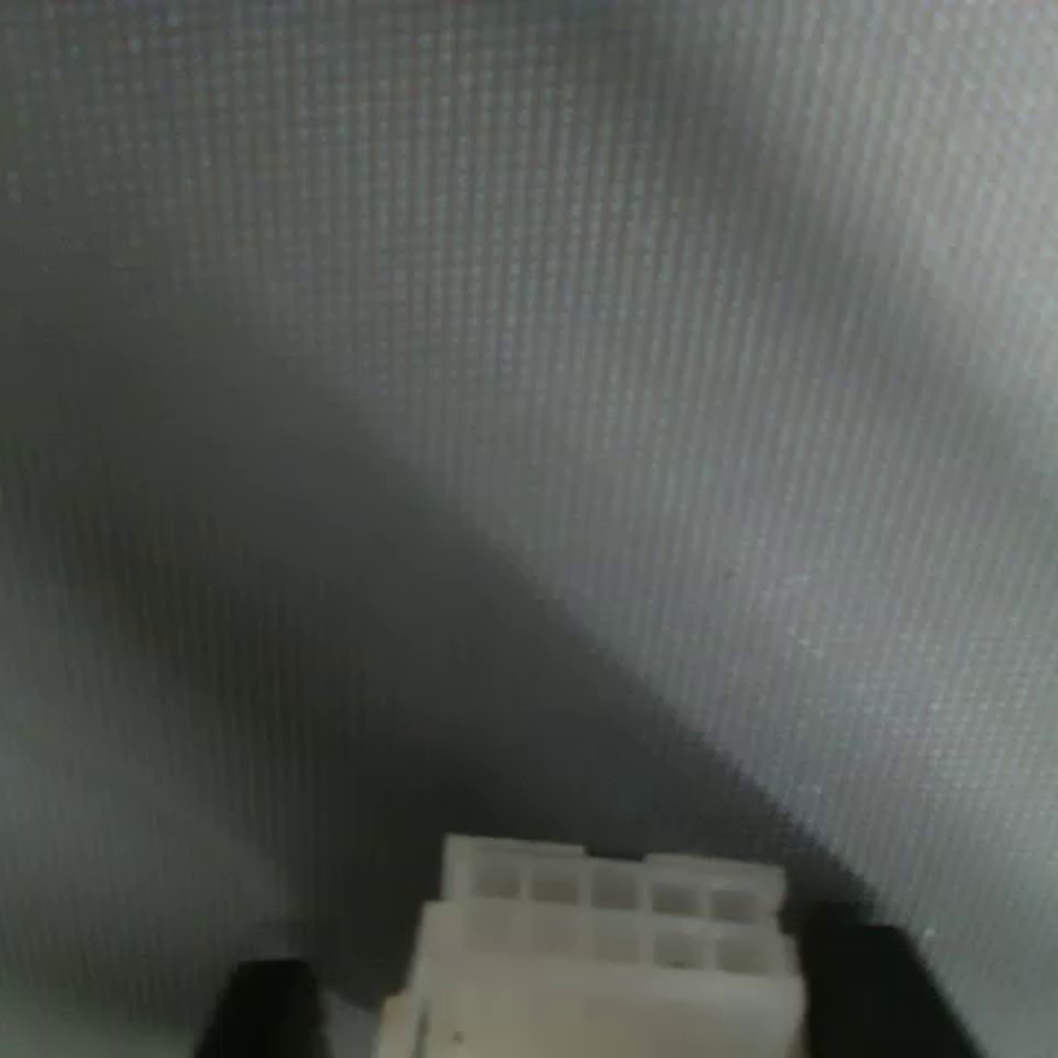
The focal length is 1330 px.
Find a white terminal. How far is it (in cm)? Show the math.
Pixel: (558, 953)
Edge pixels: (417, 947), (794, 947)
Size in the image = 794 - 417 = 377 px
Real size ≈ 2.6 cm
Distance from the camera = focal length · real size / size in the image = 1330 · 2.6 / 377 = 9.2 cm
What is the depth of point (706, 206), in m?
0.074
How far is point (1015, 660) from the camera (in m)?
0.091
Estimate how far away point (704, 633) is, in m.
0.090
